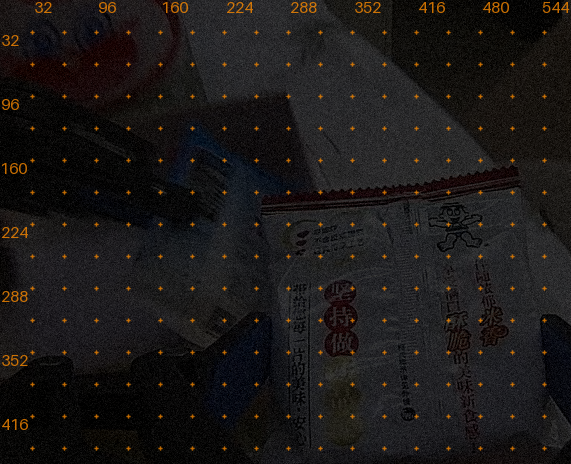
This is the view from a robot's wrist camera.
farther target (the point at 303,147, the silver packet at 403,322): point at 303,147
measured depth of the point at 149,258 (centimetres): 27.4
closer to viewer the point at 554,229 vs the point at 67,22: point at 554,229
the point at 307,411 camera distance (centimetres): 12.1
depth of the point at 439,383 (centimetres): 11.7
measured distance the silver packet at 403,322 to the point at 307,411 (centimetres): 3.0
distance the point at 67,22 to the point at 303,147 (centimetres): 24.5
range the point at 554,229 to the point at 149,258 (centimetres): 26.4
